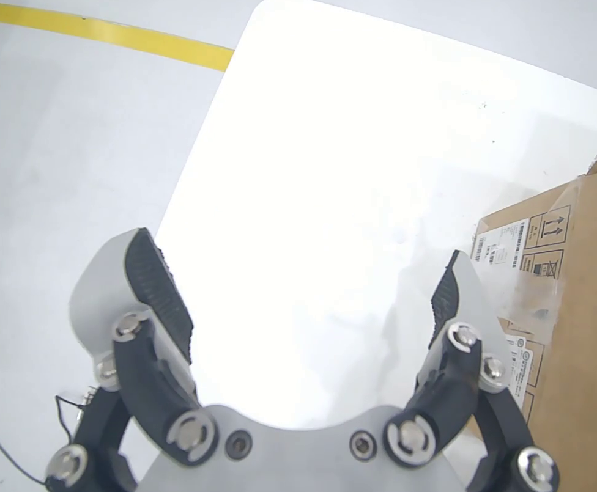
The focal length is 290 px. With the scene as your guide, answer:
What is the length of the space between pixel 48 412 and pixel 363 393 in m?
1.198

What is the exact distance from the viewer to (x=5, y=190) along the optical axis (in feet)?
3.545

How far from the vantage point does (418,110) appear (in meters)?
0.392

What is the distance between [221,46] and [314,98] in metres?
0.974

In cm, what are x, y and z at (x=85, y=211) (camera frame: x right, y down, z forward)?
(-78.7, -12.6, 106.0)

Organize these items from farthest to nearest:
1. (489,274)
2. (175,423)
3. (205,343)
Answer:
1. (205,343)
2. (489,274)
3. (175,423)

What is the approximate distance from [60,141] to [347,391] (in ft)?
4.469

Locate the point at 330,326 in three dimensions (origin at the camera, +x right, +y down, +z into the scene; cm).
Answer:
(4.0, 10.0, 36.7)

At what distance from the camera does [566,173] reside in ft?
1.220

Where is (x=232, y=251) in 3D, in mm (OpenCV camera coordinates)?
(-86, 7, 384)

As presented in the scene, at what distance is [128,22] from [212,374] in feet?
4.789

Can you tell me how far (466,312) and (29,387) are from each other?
1.426 m

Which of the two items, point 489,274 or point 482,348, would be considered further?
point 489,274

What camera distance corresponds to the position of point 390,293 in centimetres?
36.9

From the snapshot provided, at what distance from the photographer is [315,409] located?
357 mm

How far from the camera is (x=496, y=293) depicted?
0.296 meters

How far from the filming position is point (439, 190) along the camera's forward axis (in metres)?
0.379

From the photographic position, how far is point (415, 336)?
1.186 ft

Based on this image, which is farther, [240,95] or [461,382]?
[240,95]

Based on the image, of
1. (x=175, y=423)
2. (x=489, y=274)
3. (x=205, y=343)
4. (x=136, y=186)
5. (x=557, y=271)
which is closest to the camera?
(x=175, y=423)

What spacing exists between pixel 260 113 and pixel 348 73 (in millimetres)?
139

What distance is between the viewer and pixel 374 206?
381 mm
